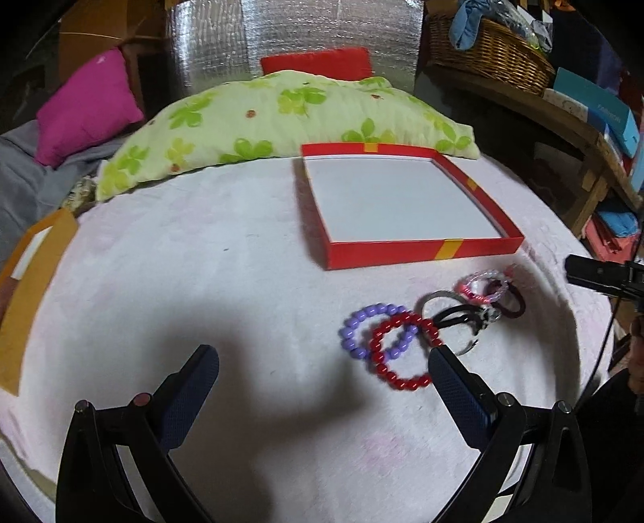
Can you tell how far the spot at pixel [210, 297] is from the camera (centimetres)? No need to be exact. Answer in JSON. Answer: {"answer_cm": 21}
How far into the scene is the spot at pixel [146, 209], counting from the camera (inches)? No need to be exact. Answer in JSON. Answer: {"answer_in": 12}
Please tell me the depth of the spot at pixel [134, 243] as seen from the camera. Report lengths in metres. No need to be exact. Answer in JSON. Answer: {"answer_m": 0.26}
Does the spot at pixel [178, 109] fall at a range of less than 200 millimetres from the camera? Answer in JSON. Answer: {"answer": false}
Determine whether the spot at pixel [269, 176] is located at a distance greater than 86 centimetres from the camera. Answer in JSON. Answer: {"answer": false}
